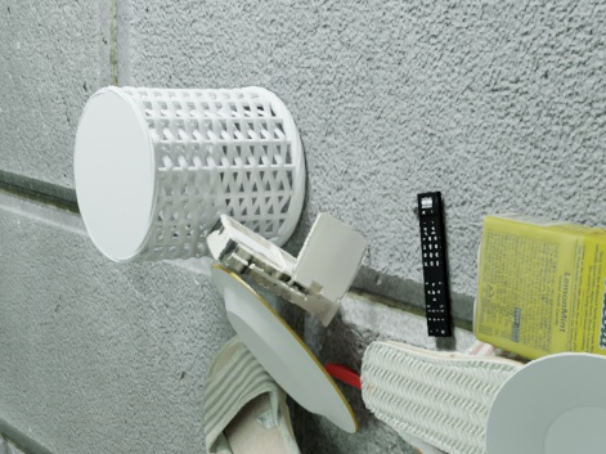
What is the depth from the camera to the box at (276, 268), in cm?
118.6
